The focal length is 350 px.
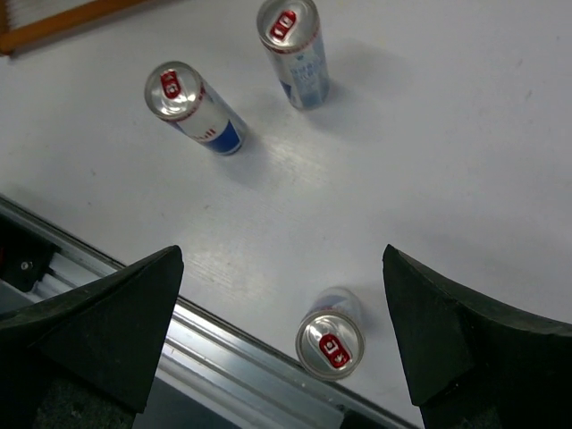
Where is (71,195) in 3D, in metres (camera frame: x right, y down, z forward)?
(-0.290, -0.023, 0.457)

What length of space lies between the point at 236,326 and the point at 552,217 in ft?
1.180

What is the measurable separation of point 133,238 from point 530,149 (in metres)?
0.466

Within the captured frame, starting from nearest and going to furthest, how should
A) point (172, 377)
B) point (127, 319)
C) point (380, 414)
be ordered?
point (127, 319) → point (380, 414) → point (172, 377)

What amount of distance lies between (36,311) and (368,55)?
1.349ft

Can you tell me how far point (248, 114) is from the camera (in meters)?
0.425

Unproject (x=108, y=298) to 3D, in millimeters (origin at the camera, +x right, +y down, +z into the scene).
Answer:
(-49, 23, 93)

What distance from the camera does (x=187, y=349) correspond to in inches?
16.15

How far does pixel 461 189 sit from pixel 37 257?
0.519 m

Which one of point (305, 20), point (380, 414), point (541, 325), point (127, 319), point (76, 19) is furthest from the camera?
point (76, 19)

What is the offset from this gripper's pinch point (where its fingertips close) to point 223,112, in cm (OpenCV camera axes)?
(-6.3, -11.8, 19.7)

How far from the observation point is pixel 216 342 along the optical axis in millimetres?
405

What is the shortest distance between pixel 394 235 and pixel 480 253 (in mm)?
90

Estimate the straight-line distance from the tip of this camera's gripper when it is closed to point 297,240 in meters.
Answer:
0.253

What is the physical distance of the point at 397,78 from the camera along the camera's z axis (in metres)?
0.398

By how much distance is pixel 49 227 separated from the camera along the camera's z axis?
45.8cm

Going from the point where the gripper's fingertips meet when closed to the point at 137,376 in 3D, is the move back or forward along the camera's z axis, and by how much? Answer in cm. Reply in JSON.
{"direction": "back", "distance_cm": 4.0}

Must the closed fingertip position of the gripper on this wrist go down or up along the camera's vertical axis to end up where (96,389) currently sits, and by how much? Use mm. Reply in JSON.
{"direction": "down", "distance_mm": 26}

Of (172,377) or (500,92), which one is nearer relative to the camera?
(500,92)

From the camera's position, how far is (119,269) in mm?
433

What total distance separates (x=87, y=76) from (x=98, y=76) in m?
0.018

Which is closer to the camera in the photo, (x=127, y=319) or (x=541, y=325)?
(x=541, y=325)

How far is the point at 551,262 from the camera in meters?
0.355

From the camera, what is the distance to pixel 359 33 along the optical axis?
41.0cm

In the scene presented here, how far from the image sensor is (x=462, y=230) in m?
0.373

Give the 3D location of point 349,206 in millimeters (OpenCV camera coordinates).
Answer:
(63, -7, 395)

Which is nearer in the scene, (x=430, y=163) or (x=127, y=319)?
(x=127, y=319)
